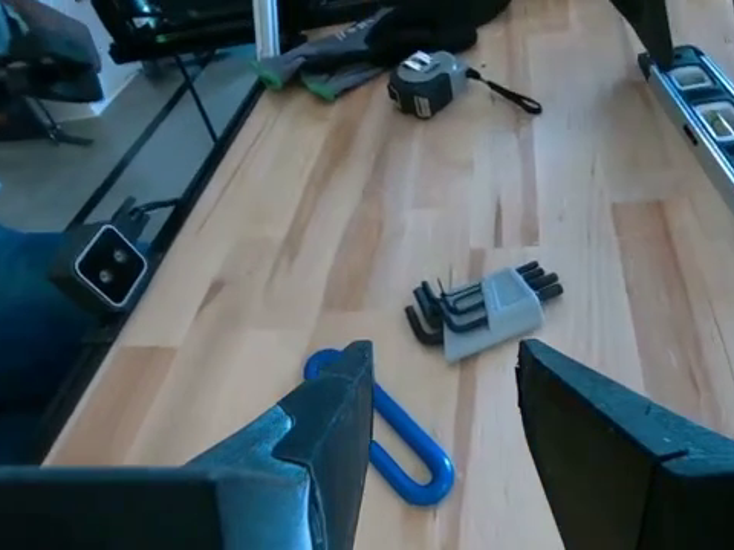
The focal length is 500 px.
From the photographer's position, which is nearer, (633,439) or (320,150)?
(633,439)

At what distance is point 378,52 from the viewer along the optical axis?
1.591ft

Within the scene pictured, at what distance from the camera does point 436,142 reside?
15.54 inches

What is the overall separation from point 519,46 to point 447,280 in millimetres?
295

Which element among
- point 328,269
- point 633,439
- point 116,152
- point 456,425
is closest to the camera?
point 633,439

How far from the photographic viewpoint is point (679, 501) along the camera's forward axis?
5.1 centimetres

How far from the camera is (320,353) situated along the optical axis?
11.12 inches

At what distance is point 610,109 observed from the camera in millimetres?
364

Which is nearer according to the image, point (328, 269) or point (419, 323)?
point (419, 323)

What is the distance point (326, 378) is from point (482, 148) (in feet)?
1.061

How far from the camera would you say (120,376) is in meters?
0.317

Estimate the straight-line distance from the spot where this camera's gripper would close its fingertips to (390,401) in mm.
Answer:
148

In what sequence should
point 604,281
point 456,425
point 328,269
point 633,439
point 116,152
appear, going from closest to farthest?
point 633,439, point 456,425, point 604,281, point 328,269, point 116,152

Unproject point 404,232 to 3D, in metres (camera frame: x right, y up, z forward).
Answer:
(0.026, 0.028, 0.334)

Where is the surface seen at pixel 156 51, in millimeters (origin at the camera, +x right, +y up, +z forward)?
(-288, 308, 701)

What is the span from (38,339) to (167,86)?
2415mm

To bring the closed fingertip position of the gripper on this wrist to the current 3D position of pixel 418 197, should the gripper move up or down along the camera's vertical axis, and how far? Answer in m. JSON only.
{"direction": "up", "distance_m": 0.074}

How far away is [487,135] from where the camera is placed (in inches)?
15.08

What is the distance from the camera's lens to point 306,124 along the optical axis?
18.41 inches

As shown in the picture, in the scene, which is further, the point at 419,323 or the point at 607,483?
the point at 419,323

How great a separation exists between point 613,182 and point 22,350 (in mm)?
706

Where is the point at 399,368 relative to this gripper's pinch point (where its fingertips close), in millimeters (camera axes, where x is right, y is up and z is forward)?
(0, -31, 157)

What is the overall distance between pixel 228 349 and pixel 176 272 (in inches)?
3.76

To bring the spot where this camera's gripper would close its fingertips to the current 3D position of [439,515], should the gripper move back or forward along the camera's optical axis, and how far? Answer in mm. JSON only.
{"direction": "forward", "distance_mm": 103}

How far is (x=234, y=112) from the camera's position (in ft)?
1.705

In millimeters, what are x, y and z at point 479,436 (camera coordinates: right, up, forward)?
(53, -75, 229)

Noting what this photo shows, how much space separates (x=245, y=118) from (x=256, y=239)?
0.192 m
